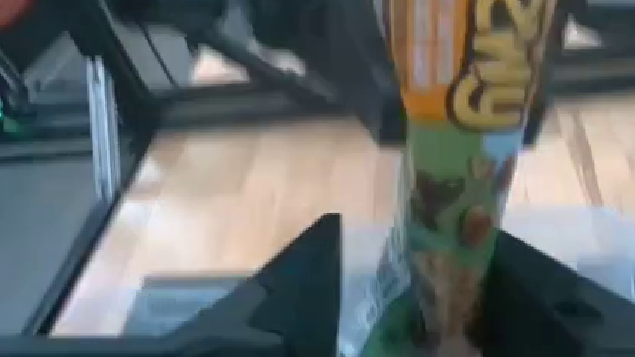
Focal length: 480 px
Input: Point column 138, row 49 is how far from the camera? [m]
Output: 0.59 meters
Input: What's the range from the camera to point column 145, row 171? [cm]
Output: 58 centimeters
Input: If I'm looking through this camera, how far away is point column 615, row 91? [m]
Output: 0.48 meters
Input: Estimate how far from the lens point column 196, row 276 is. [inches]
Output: 18 inches
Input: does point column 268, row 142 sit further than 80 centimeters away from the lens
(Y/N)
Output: N
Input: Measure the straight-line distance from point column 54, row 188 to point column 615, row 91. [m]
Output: 0.63 meters
